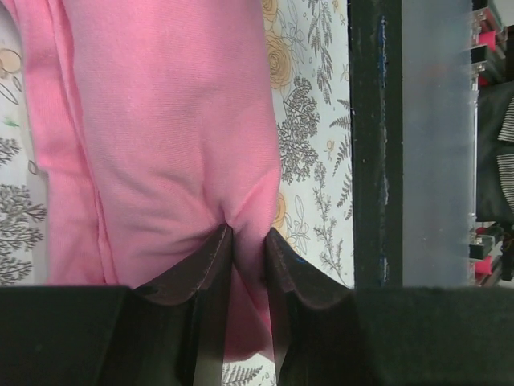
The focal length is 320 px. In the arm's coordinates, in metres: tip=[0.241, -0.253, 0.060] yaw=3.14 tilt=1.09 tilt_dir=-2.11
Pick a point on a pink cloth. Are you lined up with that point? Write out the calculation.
Pink cloth: pixel (148, 92)
Spot straight below the gripper: (194, 226)
Error right in the picture ≈ -0.050 m
Error up in the picture ≈ 0.056 m
Picture right, in the arm's axes = (cos(yaw), sin(yaw)) = (cos(3.14), sin(3.14)) = (-1.000, 0.002)
Picture up, in the arm's axes = (-sin(yaw), cos(yaw)) = (-0.002, -1.000)
Move = error right × picture right + error up × picture up = -0.050 × (-1.000, 0.002) + 0.056 × (-0.002, -1.000) = (0.050, -0.056) m
Target = tip + move = (0.241, -0.253) + (0.050, -0.056) = (0.291, -0.309) m
Distance to move = √(0.050² + (-0.056)²) = 0.075 m
Lined up (within 0.02 m)? 0.075 ≥ 0.02, so no
